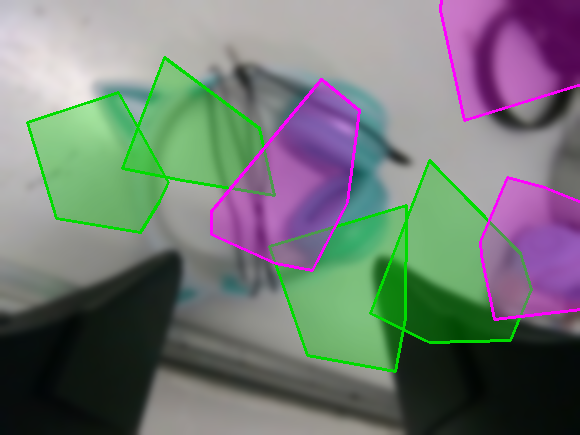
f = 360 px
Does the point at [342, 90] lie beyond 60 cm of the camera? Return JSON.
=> {"result": false}
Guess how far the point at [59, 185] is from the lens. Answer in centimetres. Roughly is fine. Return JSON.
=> {"result_cm": 25}
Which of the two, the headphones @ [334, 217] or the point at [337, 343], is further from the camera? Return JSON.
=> {"result": "point at [337, 343]"}
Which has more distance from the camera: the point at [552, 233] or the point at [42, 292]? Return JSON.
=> {"result": "point at [552, 233]"}
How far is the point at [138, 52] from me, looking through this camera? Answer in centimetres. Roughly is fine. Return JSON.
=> {"result_cm": 25}
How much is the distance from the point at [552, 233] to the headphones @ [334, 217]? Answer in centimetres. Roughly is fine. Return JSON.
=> {"result_cm": 33}
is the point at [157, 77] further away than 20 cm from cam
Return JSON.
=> {"result": true}
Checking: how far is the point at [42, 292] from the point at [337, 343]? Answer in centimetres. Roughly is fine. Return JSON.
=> {"result_cm": 27}
